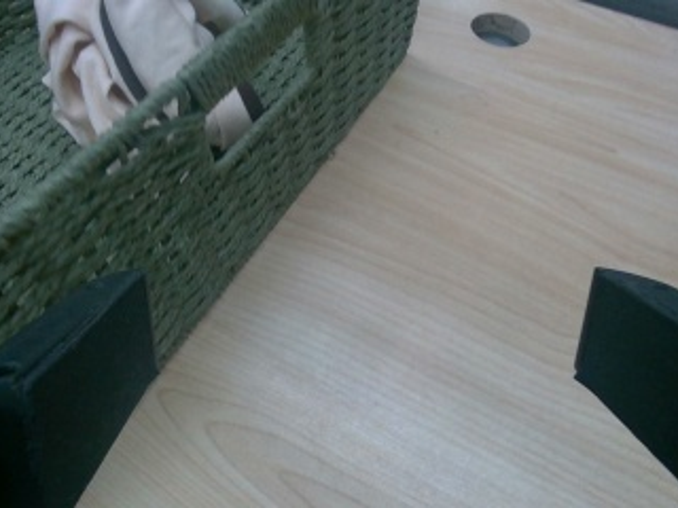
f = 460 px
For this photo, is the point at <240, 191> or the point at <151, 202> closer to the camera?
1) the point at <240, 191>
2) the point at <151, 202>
2) the point at <151, 202>
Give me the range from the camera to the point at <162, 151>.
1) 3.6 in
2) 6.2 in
2) 6.2 in
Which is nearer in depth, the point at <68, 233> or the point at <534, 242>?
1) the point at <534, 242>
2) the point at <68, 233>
2) the point at <68, 233>
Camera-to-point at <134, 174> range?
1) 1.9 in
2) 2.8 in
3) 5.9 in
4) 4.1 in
3) 5.9 in
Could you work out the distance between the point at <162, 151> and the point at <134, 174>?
0.5 in.
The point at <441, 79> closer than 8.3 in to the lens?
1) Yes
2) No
2) No
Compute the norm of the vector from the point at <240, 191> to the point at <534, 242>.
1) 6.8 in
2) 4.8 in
1) 6.8 in
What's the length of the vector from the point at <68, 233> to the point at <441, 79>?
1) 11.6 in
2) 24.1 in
1) 11.6 in
